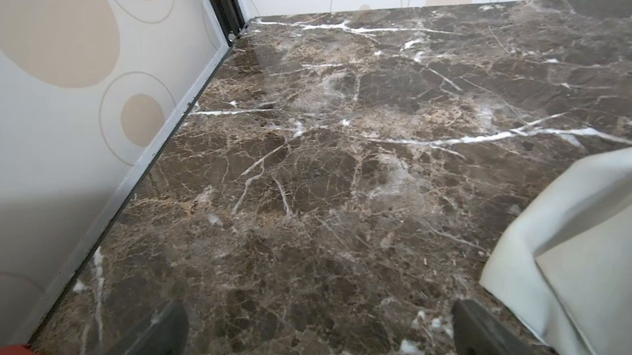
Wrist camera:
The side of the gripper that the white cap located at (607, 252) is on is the right.
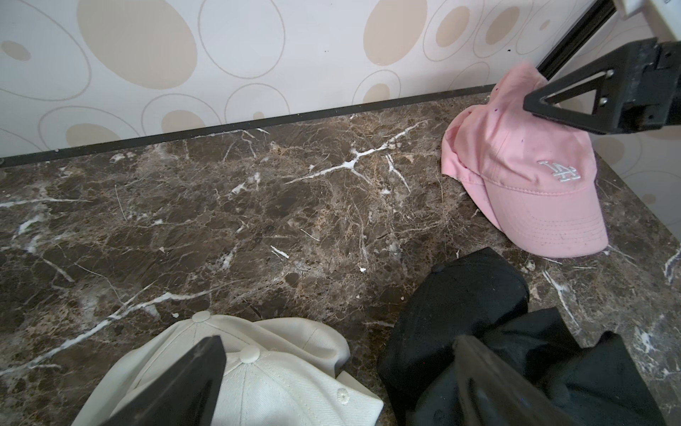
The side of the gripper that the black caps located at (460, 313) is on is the right.
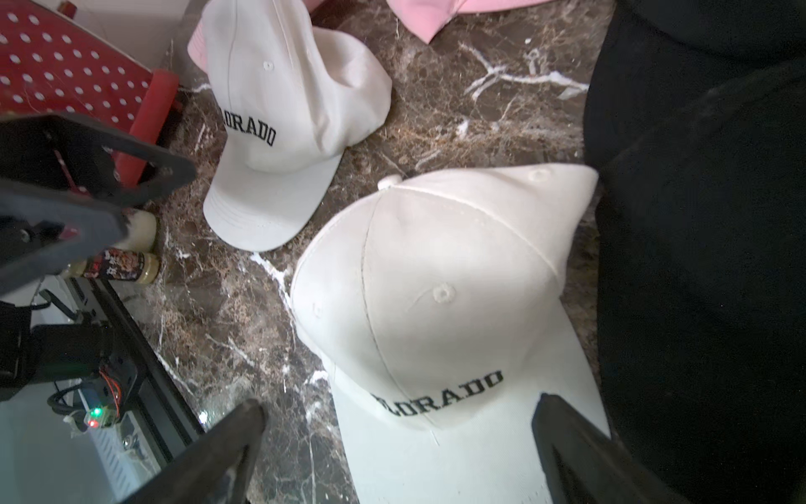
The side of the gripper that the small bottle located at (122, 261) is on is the left.
